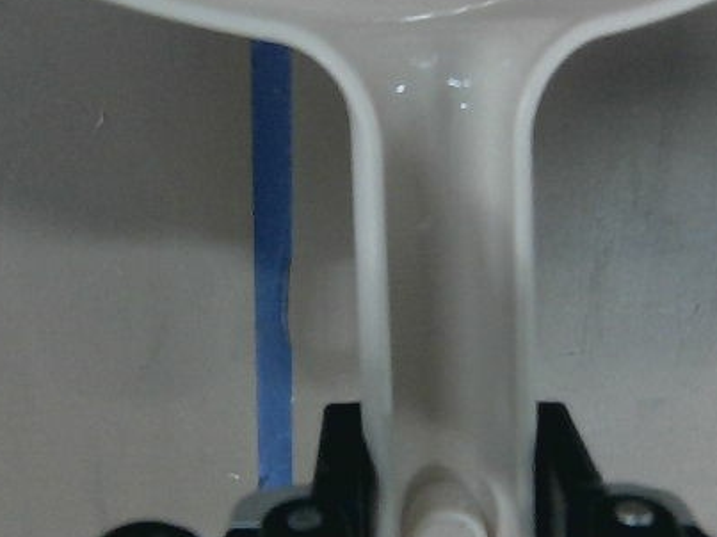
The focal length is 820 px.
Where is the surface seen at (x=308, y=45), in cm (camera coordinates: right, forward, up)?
(-0.9, 14.2, 3.8)

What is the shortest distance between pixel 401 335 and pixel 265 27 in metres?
0.06

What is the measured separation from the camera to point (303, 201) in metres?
0.22

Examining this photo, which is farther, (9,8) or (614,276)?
(614,276)

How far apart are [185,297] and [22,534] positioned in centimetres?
8.3

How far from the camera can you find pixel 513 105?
14.5 cm

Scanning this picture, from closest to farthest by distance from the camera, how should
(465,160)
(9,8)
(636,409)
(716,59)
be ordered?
(465,160) < (9,8) < (716,59) < (636,409)

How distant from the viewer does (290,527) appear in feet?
0.34

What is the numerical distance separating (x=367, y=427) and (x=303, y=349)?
8.8 cm

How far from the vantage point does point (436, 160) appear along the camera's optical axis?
0.15 metres

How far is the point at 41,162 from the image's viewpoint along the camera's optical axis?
208 millimetres

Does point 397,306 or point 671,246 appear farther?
point 671,246

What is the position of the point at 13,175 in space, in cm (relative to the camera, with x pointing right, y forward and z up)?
(-8.6, 20.8, 2.3)

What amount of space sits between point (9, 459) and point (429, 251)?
14.4cm

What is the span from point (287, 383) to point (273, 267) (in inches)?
1.33

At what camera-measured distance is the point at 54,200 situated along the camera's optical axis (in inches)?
8.28

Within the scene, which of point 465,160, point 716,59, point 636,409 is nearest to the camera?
point 465,160

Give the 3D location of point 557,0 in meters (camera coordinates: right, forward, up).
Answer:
(0.040, 0.164, 0.054)

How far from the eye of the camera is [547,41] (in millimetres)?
144

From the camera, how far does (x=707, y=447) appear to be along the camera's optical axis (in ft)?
0.81

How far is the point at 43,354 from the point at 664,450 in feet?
0.59

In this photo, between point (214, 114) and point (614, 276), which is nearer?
point (214, 114)

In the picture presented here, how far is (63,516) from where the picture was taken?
233 mm
